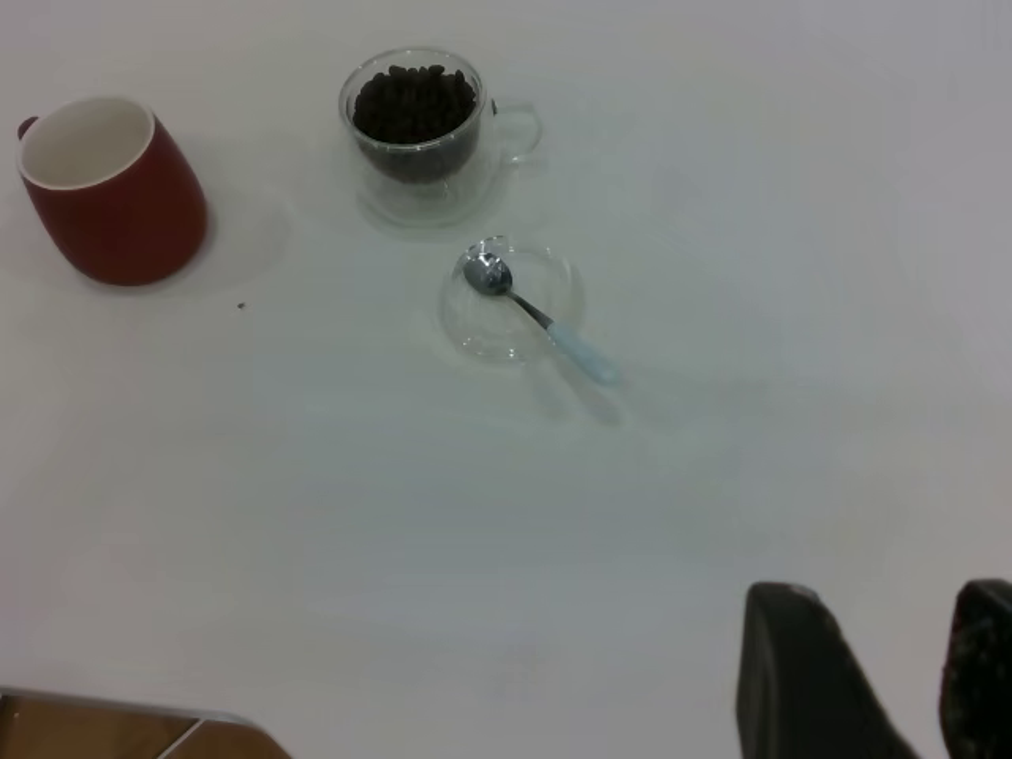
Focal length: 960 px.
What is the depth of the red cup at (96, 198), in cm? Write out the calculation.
True span ≈ 9.0 cm
Edge pixels: (43, 225), (184, 155)
Span in pixels = √((184 − 43)² + (225 − 155)²) = 157 px
Depth = focal length × true span / span in pixels = 960 × 9.0 / 157 = 55.0 cm
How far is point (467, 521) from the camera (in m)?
0.498
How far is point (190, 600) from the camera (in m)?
0.486
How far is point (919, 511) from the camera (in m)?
0.484
